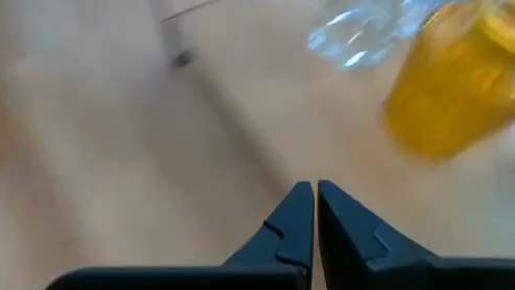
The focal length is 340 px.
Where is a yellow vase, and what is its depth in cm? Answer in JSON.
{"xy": [480, 74], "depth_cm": 15.5}
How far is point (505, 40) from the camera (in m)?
0.14
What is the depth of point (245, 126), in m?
0.22
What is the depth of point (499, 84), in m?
0.15
